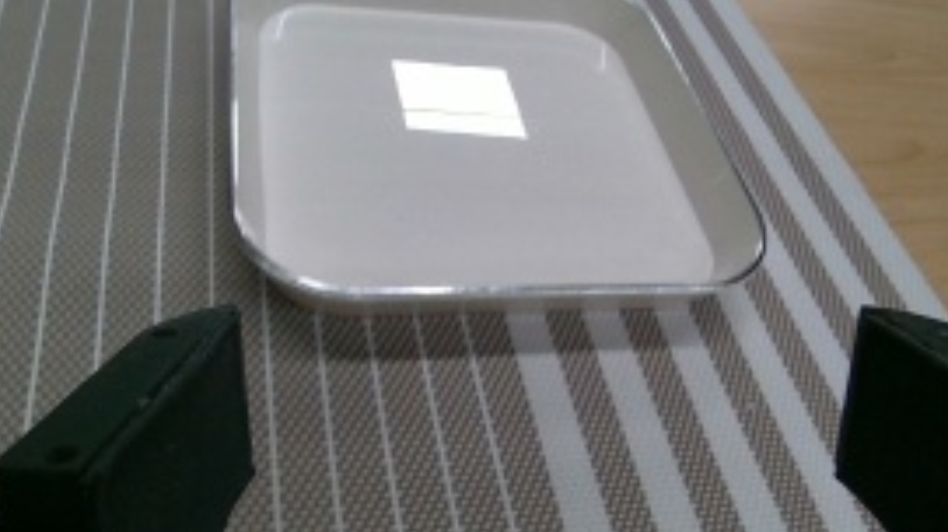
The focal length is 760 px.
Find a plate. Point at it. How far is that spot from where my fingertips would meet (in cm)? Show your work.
Where the fingertips would meet: at (544, 355), depth ≈ 11.4 cm
Plate: at (474, 131), depth ≈ 24.8 cm
Ahead = object depth − fingertip depth = 24.8 − 11.4 = 13.4 cm
Right of the fingertips ≈ -1.1 cm
Down from the fingertips ≈ -6.4 cm
Distance = √(ahead² + right² + down²) = √(13.4² + (-1.1)² + (-6.4)²) = 14.9 cm
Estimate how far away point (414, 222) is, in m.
0.22
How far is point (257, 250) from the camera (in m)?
0.18
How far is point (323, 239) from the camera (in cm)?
20.8
